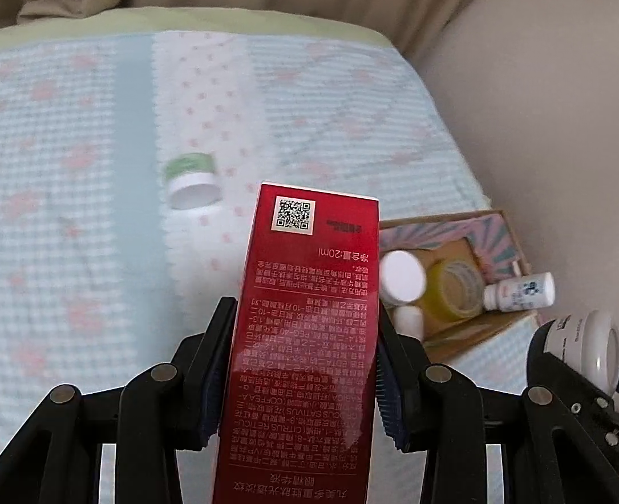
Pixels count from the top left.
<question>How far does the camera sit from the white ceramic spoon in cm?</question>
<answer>not in view</answer>
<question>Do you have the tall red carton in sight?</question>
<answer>yep</answer>
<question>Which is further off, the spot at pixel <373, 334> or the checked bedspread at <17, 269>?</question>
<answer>the checked bedspread at <17, 269></answer>
